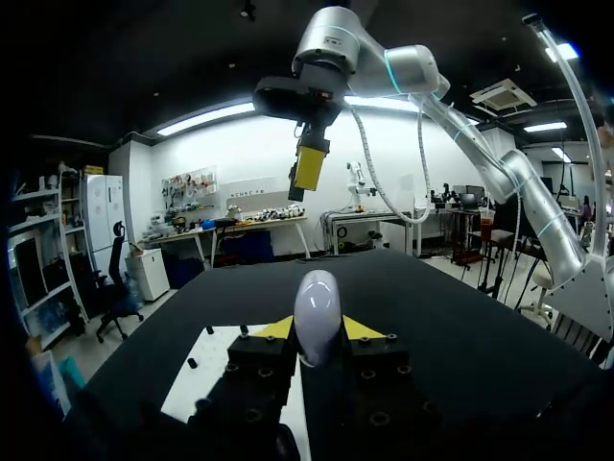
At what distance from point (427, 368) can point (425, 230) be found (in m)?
3.59

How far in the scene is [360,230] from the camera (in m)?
3.07

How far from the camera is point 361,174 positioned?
2640 millimetres

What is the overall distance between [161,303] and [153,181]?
234.3 centimetres

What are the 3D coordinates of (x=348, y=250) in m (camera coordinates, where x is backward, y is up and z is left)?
(-2.792, -0.115, -0.379)

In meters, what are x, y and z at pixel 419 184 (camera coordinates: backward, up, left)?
(-3.105, 0.982, -1.694)

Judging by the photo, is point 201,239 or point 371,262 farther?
point 201,239

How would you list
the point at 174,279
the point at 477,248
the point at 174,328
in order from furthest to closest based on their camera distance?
the point at 477,248 > the point at 174,279 > the point at 174,328

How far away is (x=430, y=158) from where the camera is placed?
10.116ft

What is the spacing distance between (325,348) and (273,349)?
0.03 m

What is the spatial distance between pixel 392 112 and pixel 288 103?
3.70 meters

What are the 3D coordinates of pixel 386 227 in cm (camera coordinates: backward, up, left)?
(-326.0, 24.6, -108.1)

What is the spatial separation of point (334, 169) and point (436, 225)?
6.916 feet

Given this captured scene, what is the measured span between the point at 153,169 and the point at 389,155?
4280 mm

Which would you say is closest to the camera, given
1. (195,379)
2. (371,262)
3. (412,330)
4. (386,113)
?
(195,379)

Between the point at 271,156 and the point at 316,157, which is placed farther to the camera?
the point at 271,156

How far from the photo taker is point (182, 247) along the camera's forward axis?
9.026 ft

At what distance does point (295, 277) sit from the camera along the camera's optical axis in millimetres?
514

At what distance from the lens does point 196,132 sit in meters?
2.65

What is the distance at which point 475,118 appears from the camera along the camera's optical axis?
2.69 meters

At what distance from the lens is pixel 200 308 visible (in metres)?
0.36

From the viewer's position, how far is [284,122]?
2.83 metres
